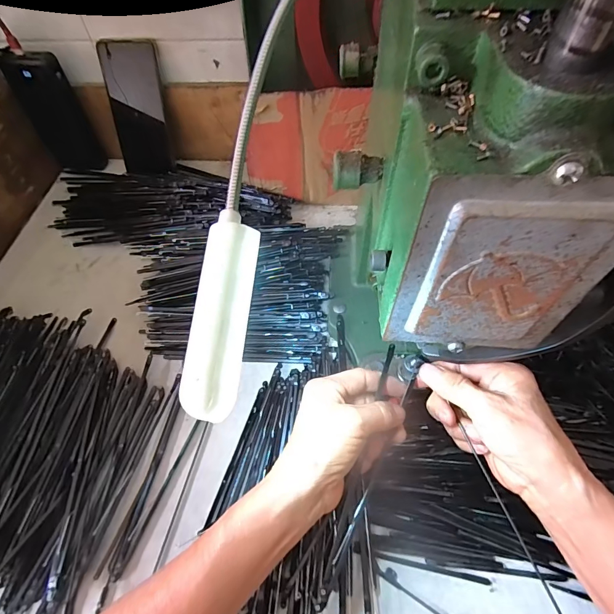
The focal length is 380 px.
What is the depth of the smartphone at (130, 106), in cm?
52.7
